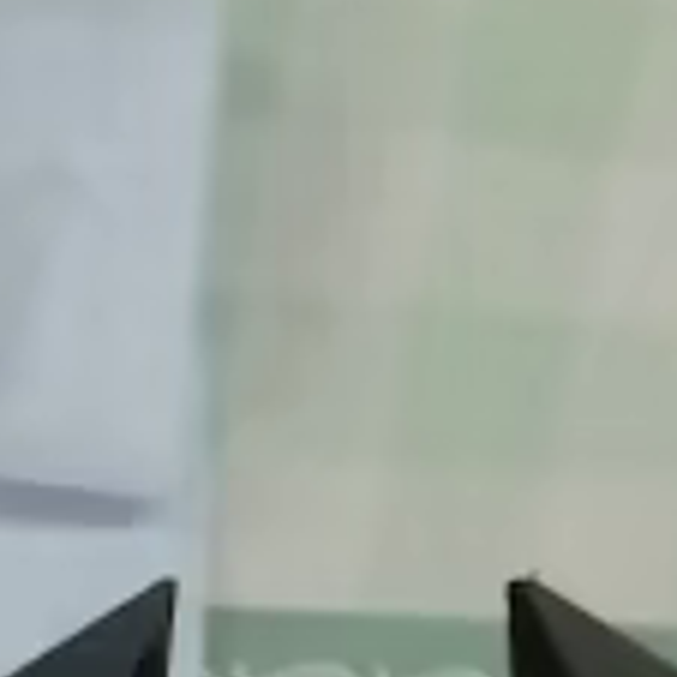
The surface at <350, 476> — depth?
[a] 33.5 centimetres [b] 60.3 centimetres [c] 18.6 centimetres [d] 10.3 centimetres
[a]
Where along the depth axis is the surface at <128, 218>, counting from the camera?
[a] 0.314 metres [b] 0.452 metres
[a]
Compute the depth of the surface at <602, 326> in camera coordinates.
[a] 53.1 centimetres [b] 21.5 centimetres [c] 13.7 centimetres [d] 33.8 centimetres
[d]
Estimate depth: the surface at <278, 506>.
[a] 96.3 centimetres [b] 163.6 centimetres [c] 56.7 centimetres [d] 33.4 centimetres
[d]
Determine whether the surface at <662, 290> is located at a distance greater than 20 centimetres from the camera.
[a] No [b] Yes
[b]
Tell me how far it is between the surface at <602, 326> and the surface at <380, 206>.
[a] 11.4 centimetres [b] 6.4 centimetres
[b]
